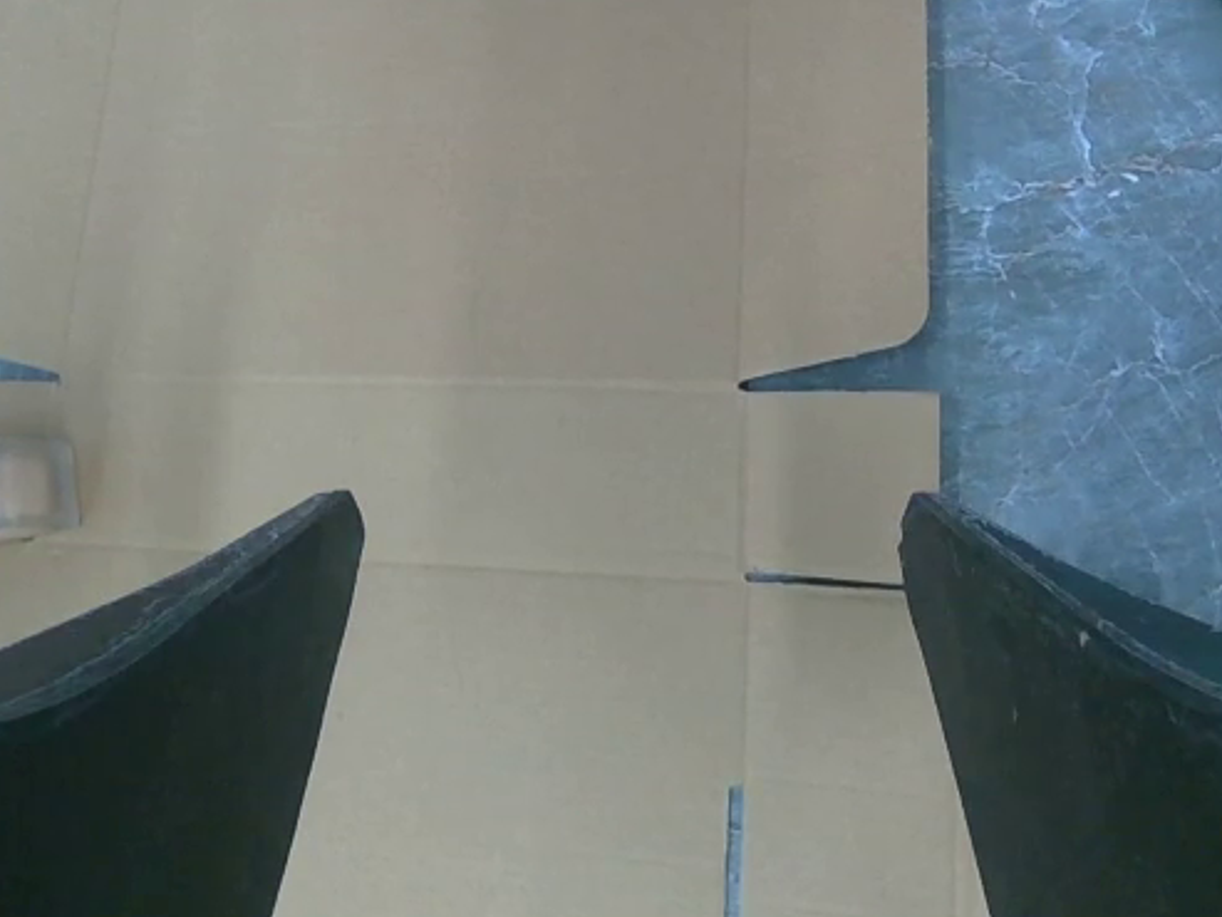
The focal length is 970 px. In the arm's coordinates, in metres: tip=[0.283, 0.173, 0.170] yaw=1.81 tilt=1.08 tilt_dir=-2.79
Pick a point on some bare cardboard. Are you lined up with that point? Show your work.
Bare cardboard: pixel (472, 130)
Spot straight below the gripper: (739, 551)
Error right in the image ≈ -0.089 m
Error up in the image ≈ 0.146 m
Image right, in the arm's axes = (cos(yaw), sin(yaw)) = (cos(1.81), sin(1.81)) = (-0.237, 0.972)
Image up, in the arm's axes = (-sin(yaw), cos(yaw)) = (-0.972, -0.237)
Move = error right × image right + error up × image up = -0.089 × (-0.237, 0.972) + 0.146 × (-0.972, -0.237) = (-0.121, -0.121) m
Goal = tip + move = (0.283, 0.173) + (-0.121, -0.121) = (0.162, 0.052) m
Distance to move = √((-0.121)² + (-0.121)²) = 0.171 m
Lined up (within 0.02 m)? 0.171 ≥ 0.02, so no
